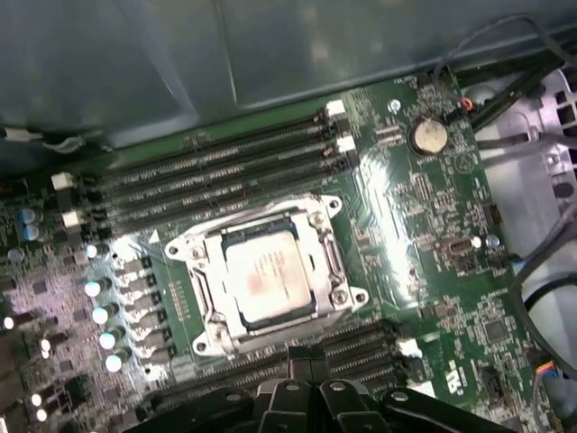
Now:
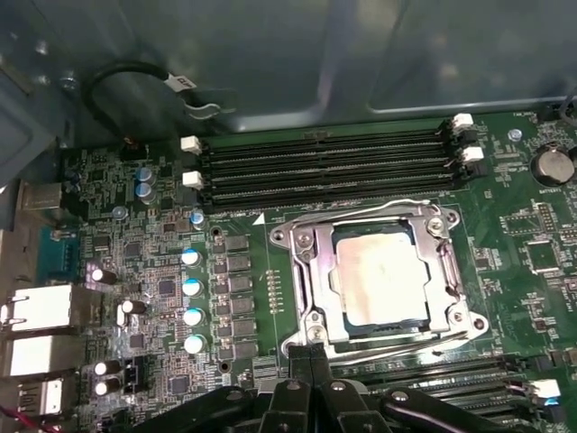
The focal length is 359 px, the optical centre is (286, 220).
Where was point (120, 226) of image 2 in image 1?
[21, 267]
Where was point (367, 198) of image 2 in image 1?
[253, 197]
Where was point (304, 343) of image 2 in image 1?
[211, 341]
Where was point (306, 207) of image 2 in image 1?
[197, 216]
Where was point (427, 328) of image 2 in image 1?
[314, 312]
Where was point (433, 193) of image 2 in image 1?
[316, 182]
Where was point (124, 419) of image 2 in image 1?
[72, 429]
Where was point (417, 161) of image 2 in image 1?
[298, 153]
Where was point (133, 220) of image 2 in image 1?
[32, 259]
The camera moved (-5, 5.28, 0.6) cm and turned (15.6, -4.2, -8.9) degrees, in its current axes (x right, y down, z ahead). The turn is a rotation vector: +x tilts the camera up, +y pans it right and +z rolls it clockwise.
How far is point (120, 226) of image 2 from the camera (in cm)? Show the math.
Match in image 1: (21, 267)
Lens distortion: small
Without the rotation = (21, 267) rotated by (-15.6, 4.2, 8.9) degrees = (34, 326)
Disparity in y = 326 - 226 = 100 px
Pixels from centre = 326 - 220 = 106 px
Depth = (focal length * move down - pixels from centre * move ahead) / disparity = (359 * 5.28 - 106 * 0.6) / 100 = (1895.52 - 63.6) / 100 = 1831.92 / 100 = 18.3 cm
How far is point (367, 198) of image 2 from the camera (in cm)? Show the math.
Match in image 1: (253, 197)
Lens distortion: small
Without the rotation = (253, 197) rotated by (-15.6, 4.2, 8.9) degrees = (275, 293)
Disparity in y = 293 - 198 = 95 px
Pixels from centre = 293 - 220 = 73 px
Depth = (focal length * move down - pixels from centre * move ahead) / disparity = (359 * 5.28 - 73 * 0.6) / 95 = (1895.52 - 43.8) / 95 = 1851.72 / 95 = 19.5 cm
